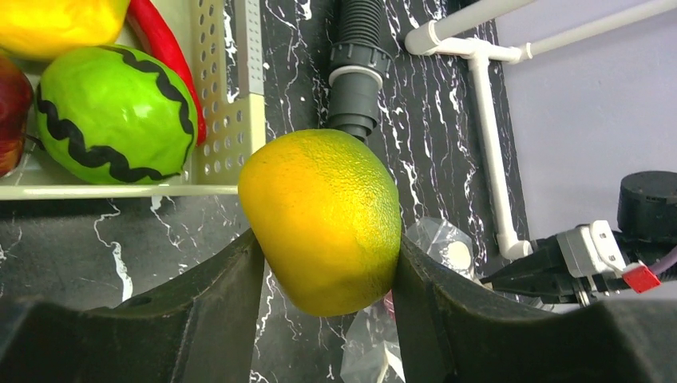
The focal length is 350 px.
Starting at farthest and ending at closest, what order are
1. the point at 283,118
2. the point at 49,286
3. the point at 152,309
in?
the point at 283,118
the point at 49,286
the point at 152,309

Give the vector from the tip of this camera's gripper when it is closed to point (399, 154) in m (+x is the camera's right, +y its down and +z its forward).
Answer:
(0.092, -0.072, 0.310)

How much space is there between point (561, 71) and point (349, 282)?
790 millimetres

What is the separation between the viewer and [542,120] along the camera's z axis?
732mm

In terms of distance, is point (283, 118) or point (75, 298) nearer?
point (75, 298)

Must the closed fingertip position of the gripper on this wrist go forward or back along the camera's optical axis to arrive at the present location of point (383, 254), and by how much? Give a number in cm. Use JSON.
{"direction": "back", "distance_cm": 3.2}

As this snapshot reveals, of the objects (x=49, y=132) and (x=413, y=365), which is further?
(x=49, y=132)

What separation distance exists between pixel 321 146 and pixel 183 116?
11.4 centimetres

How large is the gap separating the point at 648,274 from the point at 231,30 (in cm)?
38.1

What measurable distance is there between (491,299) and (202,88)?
25.3 centimetres

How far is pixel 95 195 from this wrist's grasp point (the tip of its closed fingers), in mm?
111

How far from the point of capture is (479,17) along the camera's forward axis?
411 mm

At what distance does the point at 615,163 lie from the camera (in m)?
0.66

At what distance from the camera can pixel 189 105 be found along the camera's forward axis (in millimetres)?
201

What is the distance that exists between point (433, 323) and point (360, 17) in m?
0.36

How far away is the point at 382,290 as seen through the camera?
0.12m

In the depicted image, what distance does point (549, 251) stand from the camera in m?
0.36

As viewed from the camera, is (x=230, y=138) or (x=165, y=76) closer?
(x=165, y=76)

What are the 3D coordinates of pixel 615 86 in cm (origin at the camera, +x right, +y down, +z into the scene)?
(53.1, -20.4, 64.0)

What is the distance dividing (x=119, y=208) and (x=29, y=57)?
0.332 feet

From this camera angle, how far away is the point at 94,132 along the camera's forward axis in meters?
0.17

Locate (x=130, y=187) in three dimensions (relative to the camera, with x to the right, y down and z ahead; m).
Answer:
(-0.100, -0.003, 0.171)

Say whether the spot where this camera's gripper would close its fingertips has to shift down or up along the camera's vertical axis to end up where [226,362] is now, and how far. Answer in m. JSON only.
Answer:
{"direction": "down", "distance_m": 0.027}

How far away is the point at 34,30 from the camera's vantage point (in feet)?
0.58

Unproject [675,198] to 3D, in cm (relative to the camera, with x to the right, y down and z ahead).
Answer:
(32.0, 0.3, 31.8)

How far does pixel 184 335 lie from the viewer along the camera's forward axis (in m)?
0.07

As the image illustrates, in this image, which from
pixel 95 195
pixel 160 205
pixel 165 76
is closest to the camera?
pixel 95 195
